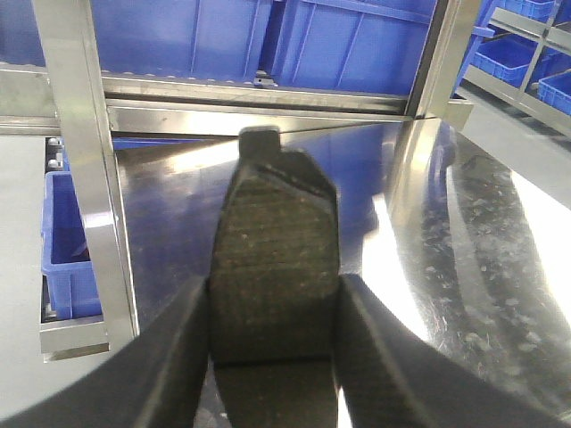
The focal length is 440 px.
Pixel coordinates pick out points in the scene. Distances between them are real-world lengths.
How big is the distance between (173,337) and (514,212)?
2.088 feet

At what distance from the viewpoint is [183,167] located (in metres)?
0.64

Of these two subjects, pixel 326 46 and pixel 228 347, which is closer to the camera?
pixel 228 347

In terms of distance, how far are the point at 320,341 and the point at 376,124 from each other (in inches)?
29.69

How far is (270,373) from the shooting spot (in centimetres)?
11.4

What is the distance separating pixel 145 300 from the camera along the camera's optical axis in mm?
432

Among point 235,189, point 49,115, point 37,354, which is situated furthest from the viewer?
point 37,354

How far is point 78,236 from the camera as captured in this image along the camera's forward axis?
1119 mm

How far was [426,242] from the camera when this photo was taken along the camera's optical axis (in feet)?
1.78

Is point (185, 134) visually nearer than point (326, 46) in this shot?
Yes

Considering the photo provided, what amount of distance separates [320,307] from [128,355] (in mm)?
48

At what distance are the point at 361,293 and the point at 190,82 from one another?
0.65 meters

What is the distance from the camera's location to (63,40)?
536mm

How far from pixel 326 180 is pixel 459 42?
2.532 feet

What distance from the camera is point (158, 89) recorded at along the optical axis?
2.230 ft

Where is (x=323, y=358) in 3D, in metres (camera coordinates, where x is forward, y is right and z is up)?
(0.114, 0.013, -0.042)

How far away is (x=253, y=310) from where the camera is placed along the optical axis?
107 millimetres

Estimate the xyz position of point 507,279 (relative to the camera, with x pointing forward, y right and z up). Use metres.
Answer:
(0.501, 0.264, -0.096)

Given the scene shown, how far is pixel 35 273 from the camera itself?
1.48 meters

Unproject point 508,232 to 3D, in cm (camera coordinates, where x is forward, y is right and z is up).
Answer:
(57.7, 30.5, -4.9)

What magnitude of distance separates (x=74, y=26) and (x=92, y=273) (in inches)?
20.55

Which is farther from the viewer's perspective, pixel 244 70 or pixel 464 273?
pixel 244 70

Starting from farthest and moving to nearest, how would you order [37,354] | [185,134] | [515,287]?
[37,354], [185,134], [515,287]
